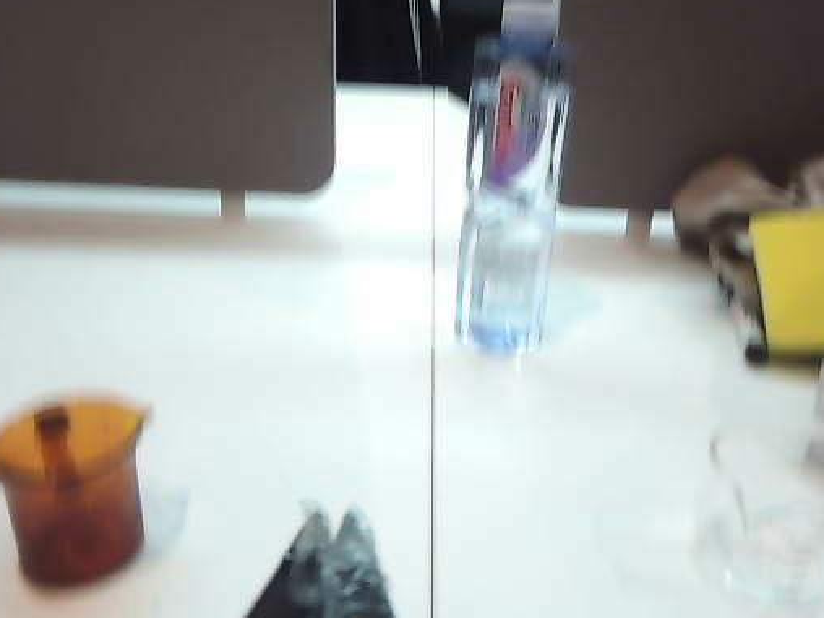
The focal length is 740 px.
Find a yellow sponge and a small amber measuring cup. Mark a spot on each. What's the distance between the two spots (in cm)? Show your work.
Yellow sponge: pixel (808, 250), depth ≈ 50.5 cm
Small amber measuring cup: pixel (62, 459), depth ≈ 30.2 cm
Difference across the image ≈ 42.3 cm
Depth difference = 50.5 − 30.2 = 20.3 cm
Total distance = √(difference across the image² + depth difference²) = √(42.3² + 20.3²) = 46.9 cm
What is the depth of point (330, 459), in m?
0.385
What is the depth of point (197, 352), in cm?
48.2
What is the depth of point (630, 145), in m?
0.672
